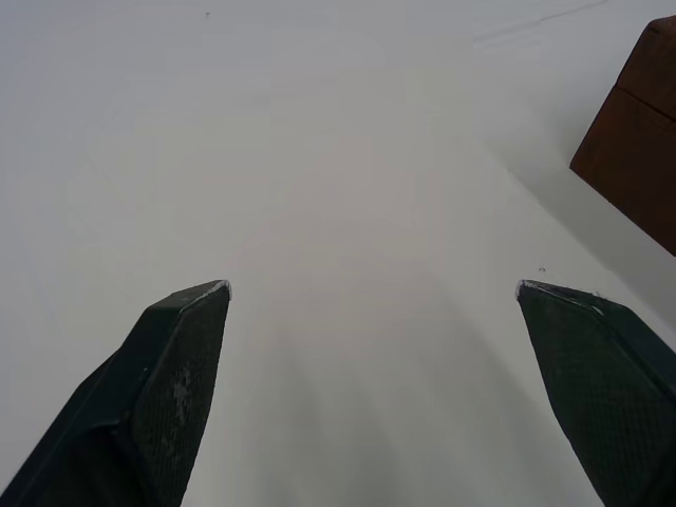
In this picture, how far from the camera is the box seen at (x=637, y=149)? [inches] 7.9
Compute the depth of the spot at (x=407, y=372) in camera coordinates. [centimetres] 16.2
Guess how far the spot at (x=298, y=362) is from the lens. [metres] 0.165
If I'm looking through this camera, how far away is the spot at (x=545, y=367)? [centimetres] 8.9
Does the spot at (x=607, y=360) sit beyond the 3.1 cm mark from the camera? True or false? true
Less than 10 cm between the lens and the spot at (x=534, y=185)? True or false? false
